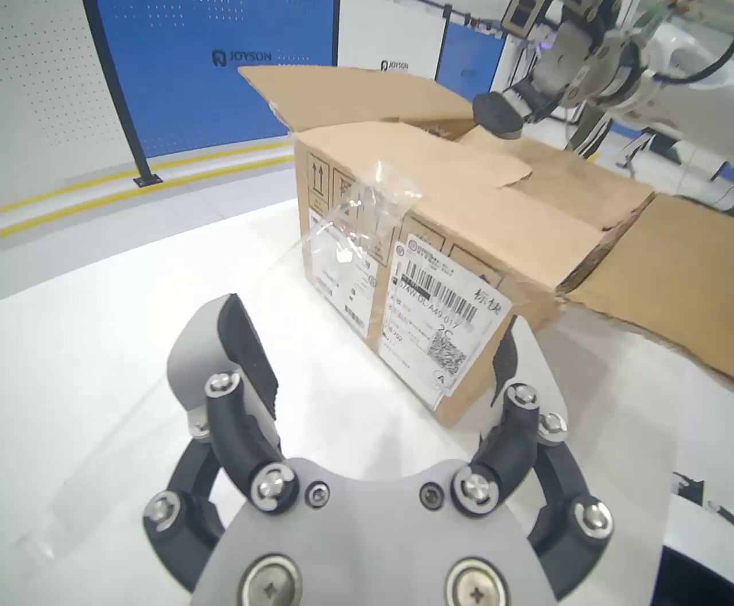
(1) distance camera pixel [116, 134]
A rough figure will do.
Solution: 1.36 meters
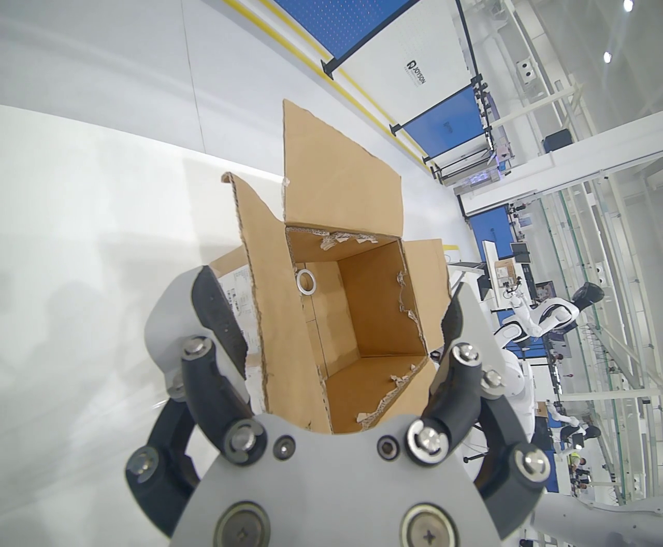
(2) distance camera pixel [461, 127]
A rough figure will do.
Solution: 3.17 meters
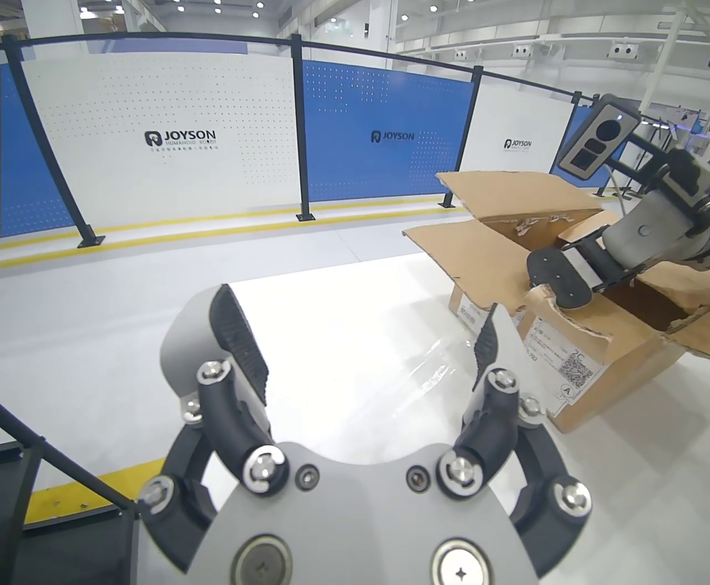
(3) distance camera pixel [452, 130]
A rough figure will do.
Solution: 2.20 meters
